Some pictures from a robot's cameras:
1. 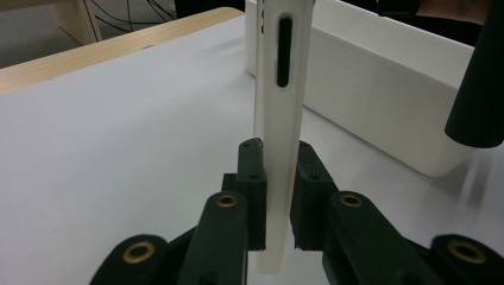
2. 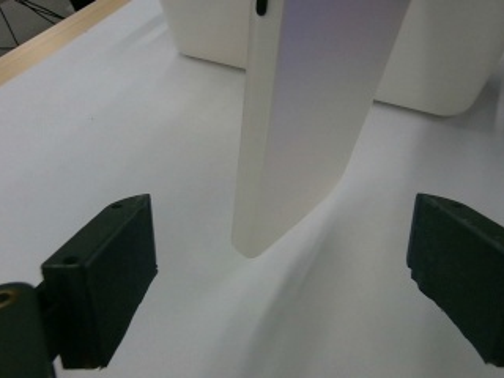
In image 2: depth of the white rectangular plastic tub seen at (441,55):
21.7 cm
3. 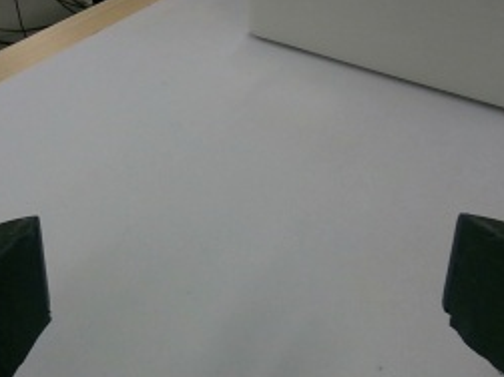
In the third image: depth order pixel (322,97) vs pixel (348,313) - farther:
pixel (322,97)
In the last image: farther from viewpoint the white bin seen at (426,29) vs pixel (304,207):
the white bin seen at (426,29)
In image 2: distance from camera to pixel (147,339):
17.0 cm
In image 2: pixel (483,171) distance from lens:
22.3 cm
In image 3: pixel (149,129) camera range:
31.6 cm
